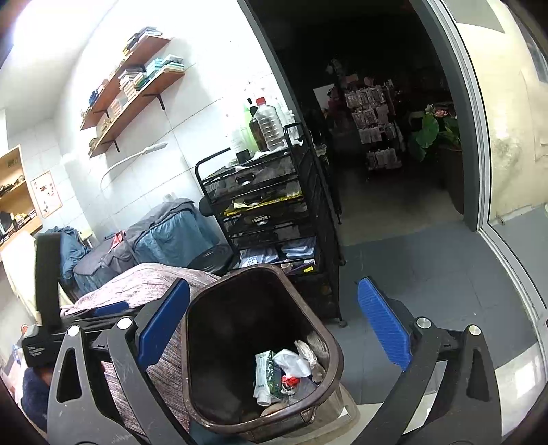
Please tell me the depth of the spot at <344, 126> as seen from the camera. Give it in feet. 8.4 ft
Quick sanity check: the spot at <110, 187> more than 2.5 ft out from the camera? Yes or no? Yes
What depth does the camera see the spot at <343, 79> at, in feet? 6.8 ft
